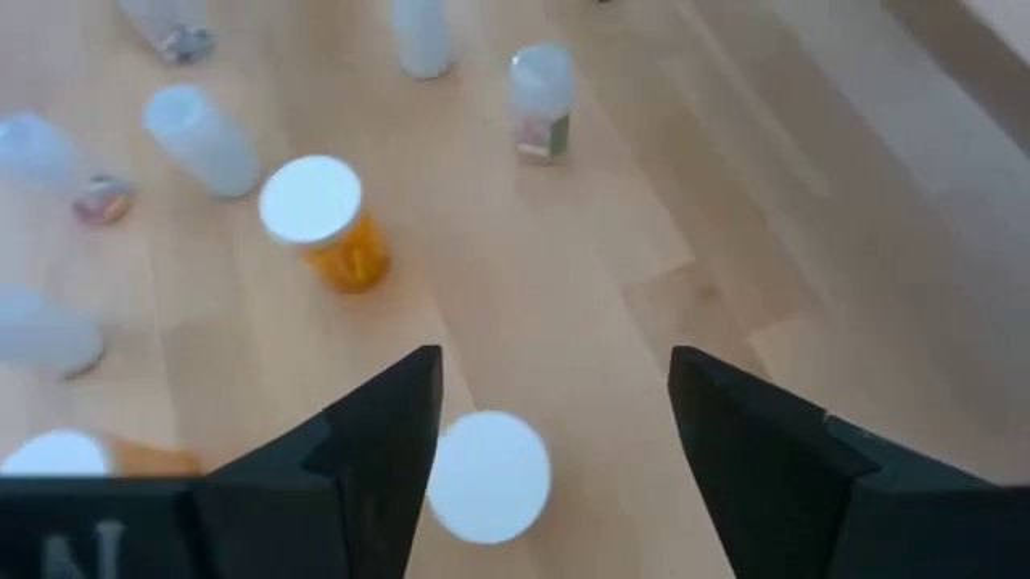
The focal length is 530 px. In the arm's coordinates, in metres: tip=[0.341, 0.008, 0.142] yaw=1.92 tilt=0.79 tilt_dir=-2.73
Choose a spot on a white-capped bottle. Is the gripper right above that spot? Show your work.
White-capped bottle: pixel (486, 476)
Going straight down, the gripper lands at: (556, 467)
Error right in the image ~ -0.025 m
Error up in the image ~ -0.011 m
Image right, in the arm's axes = (cos(yaw), sin(yaw)) = (cos(1.92), sin(1.92)) = (-0.342, 0.940)
Image up, in the arm's axes = (-sin(yaw), cos(yaw)) = (-0.940, -0.342)
Move = error right * image right + error up * image up = -0.025 * (-0.342, 0.940) + (-0.011) * (-0.940, -0.342) = (0.019, -0.020) m
New position = tip + move = (0.341, 0.008) + (0.019, -0.020) = (0.360, -0.012) m
Distance to move = sqrt(0.019**2 + (-0.020)**2) = 0.028 m
Lined up (within 0.02 m)? 0.028 >= 0.02, so no
